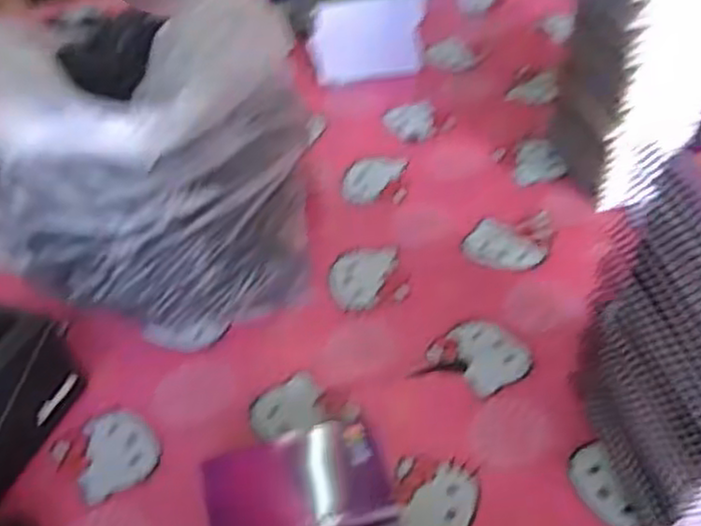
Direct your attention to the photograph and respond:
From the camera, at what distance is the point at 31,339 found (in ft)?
1.843

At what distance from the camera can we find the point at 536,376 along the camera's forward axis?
1.960 feet

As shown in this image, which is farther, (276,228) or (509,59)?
(509,59)

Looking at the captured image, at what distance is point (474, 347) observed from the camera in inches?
24.65

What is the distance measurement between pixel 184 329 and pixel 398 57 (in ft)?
1.580

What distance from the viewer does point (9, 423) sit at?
551 millimetres

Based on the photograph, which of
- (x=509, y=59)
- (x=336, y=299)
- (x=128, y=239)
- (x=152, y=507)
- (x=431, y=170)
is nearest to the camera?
(x=152, y=507)

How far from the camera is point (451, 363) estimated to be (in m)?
0.617

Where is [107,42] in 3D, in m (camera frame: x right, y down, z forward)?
(-0.218, -0.198, 0.684)

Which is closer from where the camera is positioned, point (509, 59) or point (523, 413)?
point (523, 413)

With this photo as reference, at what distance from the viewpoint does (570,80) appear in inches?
29.29

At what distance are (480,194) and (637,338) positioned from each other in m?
0.362

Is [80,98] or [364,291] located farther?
[364,291]

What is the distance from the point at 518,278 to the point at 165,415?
345 millimetres

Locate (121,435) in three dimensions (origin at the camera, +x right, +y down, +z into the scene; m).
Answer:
(-0.187, 0.143, 0.592)

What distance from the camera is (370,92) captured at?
0.948 meters

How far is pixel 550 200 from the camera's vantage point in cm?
76.4

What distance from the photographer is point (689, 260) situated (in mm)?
394

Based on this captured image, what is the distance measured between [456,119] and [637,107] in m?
0.267

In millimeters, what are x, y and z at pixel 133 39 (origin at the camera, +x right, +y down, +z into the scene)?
(-187, -191, 652)

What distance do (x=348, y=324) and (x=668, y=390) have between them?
0.303 m

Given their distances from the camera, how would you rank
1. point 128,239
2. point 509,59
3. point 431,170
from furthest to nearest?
point 509,59, point 431,170, point 128,239

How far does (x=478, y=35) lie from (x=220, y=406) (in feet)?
2.202
